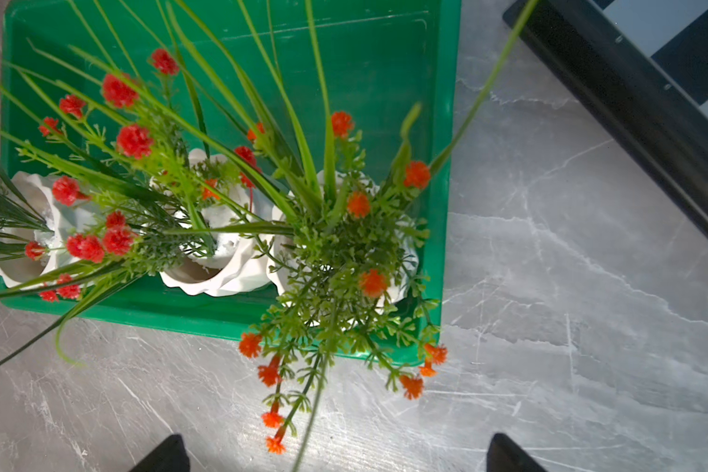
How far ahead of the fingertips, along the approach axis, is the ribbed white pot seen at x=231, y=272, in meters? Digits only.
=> 0.108
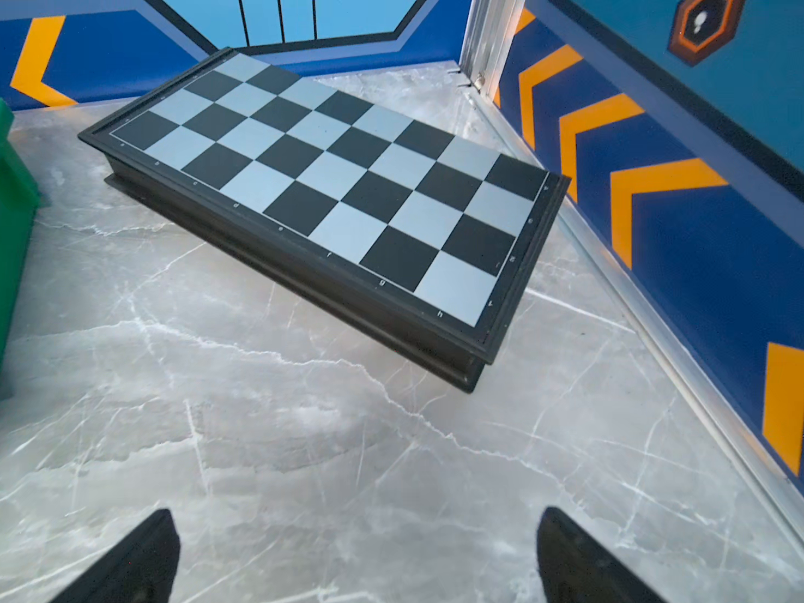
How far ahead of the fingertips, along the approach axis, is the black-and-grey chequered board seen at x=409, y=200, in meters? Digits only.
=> 0.183
